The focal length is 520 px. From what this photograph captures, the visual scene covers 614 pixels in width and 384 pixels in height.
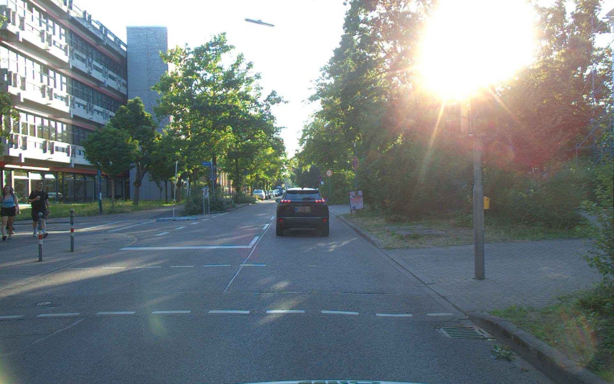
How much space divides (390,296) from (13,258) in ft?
30.1

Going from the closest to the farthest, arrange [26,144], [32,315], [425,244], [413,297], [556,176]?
1. [32,315]
2. [413,297]
3. [425,244]
4. [556,176]
5. [26,144]

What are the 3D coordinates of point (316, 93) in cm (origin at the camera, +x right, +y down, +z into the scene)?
(45, -872, 4953)

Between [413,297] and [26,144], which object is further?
[26,144]

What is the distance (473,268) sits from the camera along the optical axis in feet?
32.3

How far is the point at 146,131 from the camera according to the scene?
130 ft

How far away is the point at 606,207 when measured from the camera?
4.37 metres

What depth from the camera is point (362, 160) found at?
2619 centimetres

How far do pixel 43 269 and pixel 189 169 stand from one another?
4438cm

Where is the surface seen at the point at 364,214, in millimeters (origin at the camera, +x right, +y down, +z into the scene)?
(2562, 1183, 25226)

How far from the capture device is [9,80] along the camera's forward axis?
36433 millimetres

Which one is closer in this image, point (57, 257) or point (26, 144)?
point (57, 257)

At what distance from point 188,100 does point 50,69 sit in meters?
13.7

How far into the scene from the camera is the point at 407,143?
70.5 feet

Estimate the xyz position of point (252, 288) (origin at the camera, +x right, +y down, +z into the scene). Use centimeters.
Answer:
(-94, 149, 809)

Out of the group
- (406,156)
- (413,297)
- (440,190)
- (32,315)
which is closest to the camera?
(32,315)

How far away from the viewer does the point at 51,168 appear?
144ft

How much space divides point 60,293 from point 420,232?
32.0 feet

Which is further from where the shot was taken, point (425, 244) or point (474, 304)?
point (425, 244)

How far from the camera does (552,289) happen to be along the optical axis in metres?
7.55

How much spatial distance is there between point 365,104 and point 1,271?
18685mm

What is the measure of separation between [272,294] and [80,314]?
263cm

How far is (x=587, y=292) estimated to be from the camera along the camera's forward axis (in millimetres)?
5549
